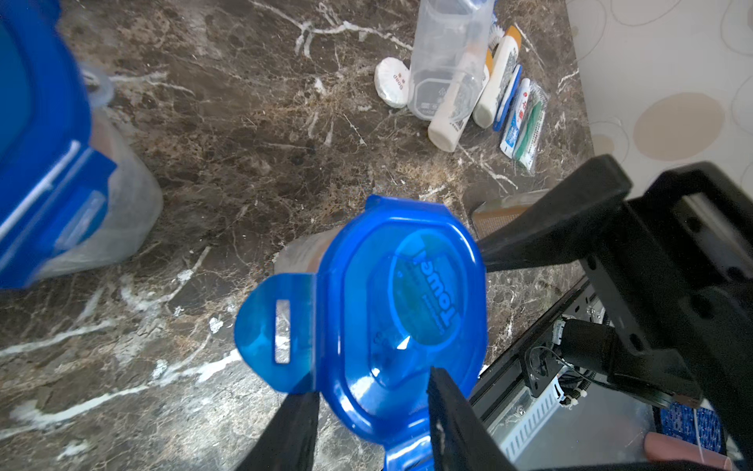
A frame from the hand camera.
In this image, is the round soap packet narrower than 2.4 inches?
yes

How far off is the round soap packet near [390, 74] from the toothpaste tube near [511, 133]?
I'd say 7.9 inches.

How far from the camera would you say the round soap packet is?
It's 10.5 inches away.

